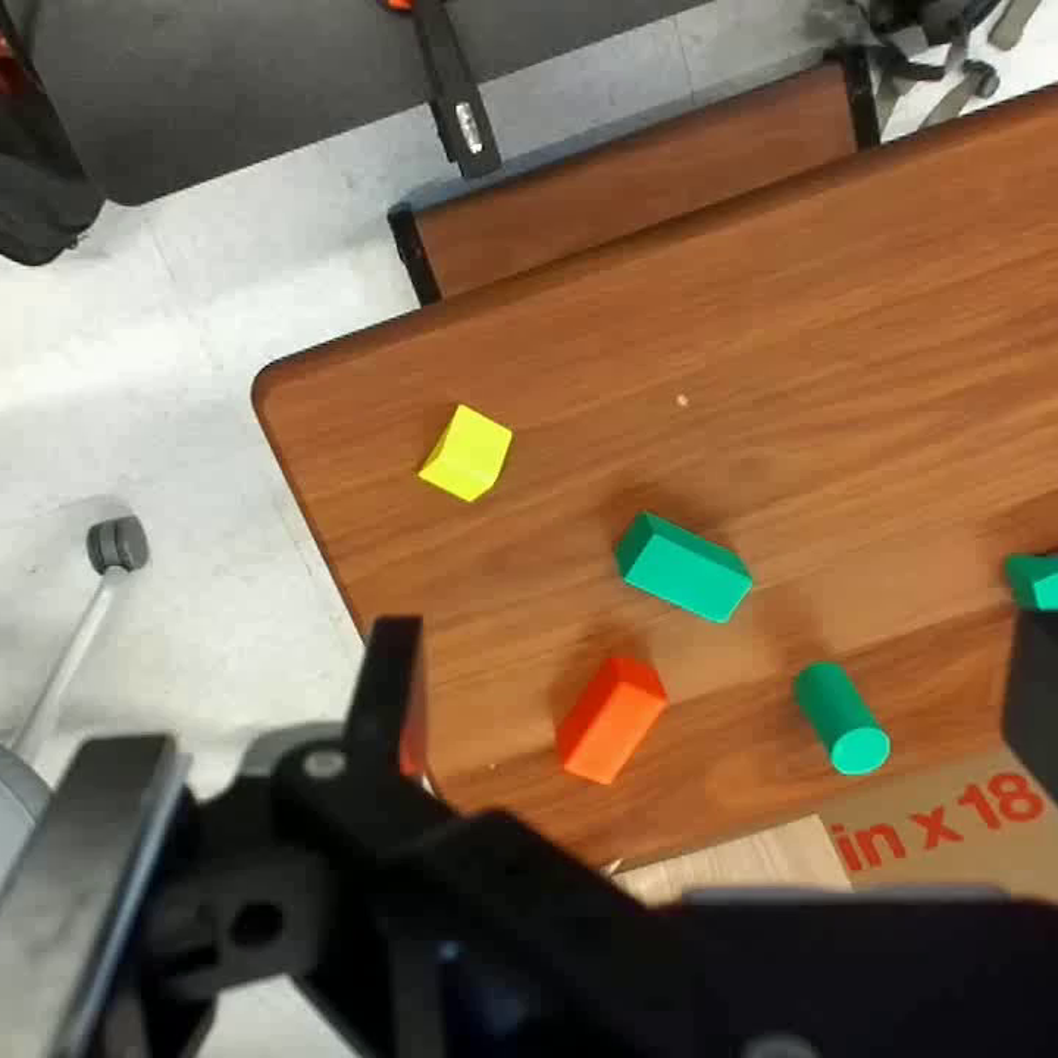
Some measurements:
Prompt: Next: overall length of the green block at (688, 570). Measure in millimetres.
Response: 68

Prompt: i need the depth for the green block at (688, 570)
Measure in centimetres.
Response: 53.1

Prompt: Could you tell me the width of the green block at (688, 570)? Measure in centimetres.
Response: 3.5

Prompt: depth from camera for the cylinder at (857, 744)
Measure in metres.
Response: 0.559

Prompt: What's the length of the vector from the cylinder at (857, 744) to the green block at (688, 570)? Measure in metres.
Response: 0.132

